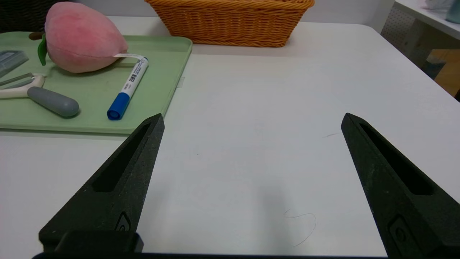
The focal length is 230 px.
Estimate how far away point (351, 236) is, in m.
0.184
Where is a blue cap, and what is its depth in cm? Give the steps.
Pixel: (117, 109)
Opposite edges: (111, 120), (126, 94)
Size in the image = √((126 - 111)² + (120 - 94)²) = 30 px
True size ≈ 3.9 cm
Distance = focal length × true size / size in the image = 230 × 3.9 / 30 = 29.9 cm
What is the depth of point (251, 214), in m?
0.197
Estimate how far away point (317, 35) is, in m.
0.511
